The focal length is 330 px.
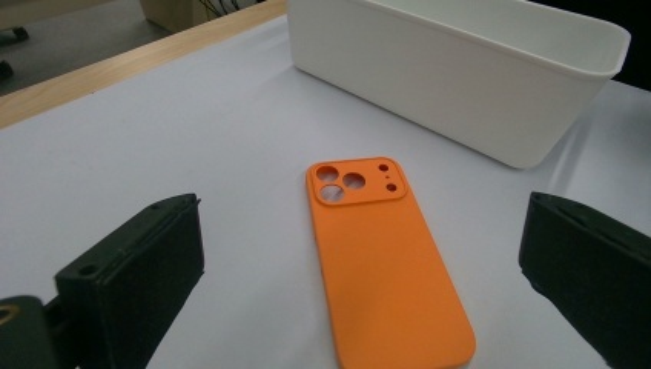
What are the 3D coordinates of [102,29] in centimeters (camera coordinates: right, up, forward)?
(-108.8, 75.3, 161.5)

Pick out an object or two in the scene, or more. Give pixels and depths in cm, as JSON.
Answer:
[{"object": "orange phone case", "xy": [389, 260], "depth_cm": 20.2}]

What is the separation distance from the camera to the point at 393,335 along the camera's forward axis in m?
0.17

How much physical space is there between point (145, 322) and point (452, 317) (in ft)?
0.54

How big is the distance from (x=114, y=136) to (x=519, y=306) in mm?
328

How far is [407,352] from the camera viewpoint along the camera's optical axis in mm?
168

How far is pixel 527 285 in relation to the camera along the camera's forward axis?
20.6cm

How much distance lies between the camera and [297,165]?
10.51 inches

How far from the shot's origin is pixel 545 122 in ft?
0.76

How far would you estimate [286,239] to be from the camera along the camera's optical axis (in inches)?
8.70

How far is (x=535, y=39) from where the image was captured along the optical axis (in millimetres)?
280

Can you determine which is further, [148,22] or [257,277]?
[148,22]

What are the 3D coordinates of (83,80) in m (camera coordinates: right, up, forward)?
(-0.268, 0.115, 0.367)

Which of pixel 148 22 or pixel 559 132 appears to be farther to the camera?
pixel 148 22

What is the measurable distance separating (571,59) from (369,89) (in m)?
0.17

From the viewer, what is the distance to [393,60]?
0.902 feet

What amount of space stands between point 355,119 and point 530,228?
0.24 m

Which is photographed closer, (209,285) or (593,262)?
(593,262)
